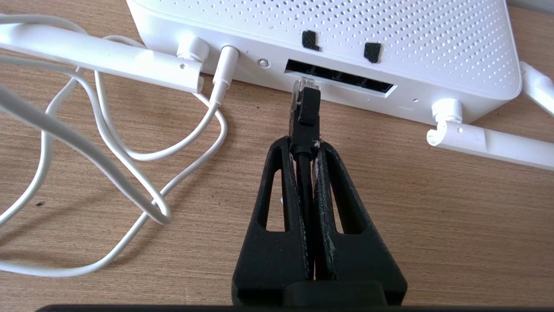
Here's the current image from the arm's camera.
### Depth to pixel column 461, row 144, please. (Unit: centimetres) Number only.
13.0

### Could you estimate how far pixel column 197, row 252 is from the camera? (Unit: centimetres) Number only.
11.8

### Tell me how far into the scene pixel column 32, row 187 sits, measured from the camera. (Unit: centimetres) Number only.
10.7

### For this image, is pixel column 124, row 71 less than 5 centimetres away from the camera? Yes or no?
no

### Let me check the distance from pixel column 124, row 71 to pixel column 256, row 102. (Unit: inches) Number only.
2.4

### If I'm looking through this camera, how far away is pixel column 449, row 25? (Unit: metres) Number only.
0.138

